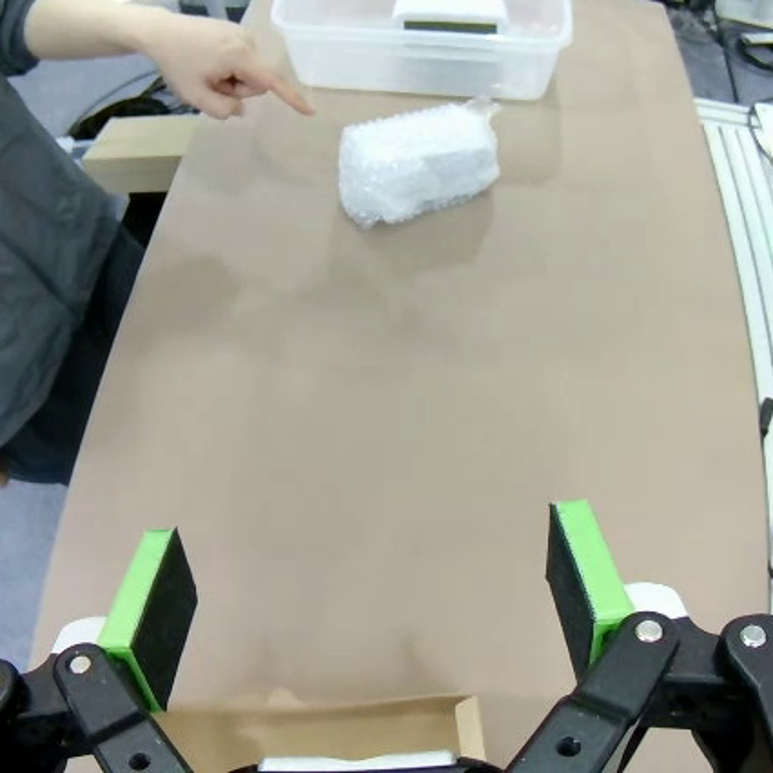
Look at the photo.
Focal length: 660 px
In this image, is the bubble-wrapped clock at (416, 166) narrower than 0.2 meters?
yes

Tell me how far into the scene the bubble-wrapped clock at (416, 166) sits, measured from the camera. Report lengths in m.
about 0.578 meters

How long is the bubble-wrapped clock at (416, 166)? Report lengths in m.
about 0.152 meters

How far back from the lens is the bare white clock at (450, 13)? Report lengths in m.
about 0.695 meters

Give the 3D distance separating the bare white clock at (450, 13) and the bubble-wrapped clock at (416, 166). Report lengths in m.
about 0.259 meters

